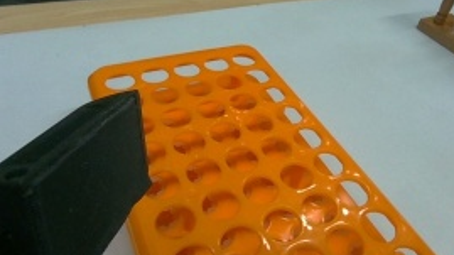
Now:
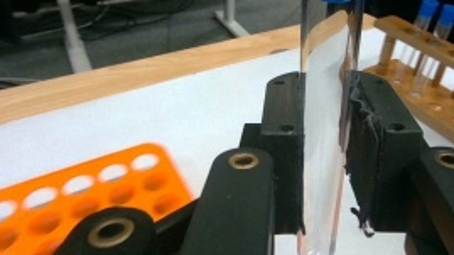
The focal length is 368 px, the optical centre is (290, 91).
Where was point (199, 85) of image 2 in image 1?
[265, 15]
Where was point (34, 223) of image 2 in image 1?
[155, 94]
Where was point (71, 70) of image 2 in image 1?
hidden
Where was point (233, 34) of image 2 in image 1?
out of view
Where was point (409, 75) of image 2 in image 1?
out of view
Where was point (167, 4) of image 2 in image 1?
out of view
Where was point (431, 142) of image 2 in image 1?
out of view
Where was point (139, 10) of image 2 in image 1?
out of view
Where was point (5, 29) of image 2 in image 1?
out of view
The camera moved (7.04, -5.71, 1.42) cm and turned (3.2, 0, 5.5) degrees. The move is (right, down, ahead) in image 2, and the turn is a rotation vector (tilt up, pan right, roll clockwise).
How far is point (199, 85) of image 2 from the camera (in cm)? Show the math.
Same point in image 1: (265, 15)
Lens distortion: small
With the camera's turn undone = (265, 15) rotated by (-3.2, 0, -5.5) degrees = (259, 39)
Disparity in x = 259 − 199 = 60 px
Pixels from centre = 259 − 290 = -31 px
Depth = (focal length × move right − pixels from centre × move ahead) ÷ disparity = (368 × 7.04 − (-31) × 1.42) ÷ 60 = (2590.72 − (-44.02)) ÷ 60 = 2634.74 ÷ 60 = 43.9 cm
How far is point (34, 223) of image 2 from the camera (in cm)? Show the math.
Same point in image 1: (155, 94)
Lens distortion: small
With the camera's turn undone = (155, 94) rotated by (-3.2, 0, -5.5) degrees = (156, 128)
Disparity in x = 156 − 34 = 122 px
Pixels from centre = 156 − 290 = -134 px
Depth = (focal length × move right − pixels from centre × move ahead) ÷ disparity = (368 × 7.04 − (-134) × 1.42) ÷ 122 = (2590.72 − (-190.28)) ÷ 122 = 2781 ÷ 122 = 22.8 cm
